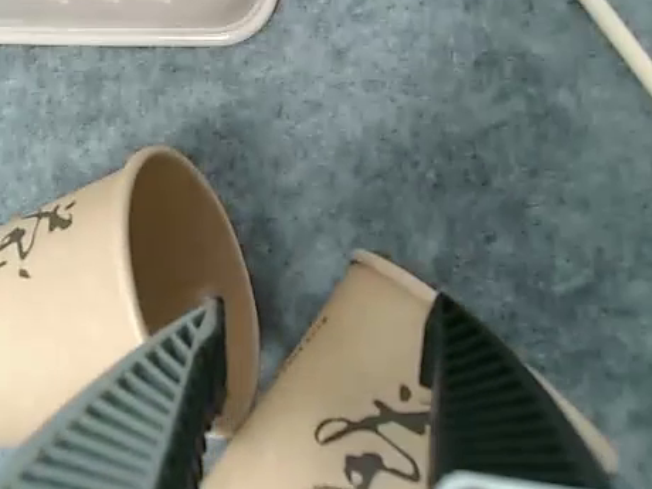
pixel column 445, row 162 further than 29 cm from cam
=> no
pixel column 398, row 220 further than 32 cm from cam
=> no
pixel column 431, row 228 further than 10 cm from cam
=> yes
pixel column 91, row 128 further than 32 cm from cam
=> no
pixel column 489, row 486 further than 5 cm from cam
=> yes
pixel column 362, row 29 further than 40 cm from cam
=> no
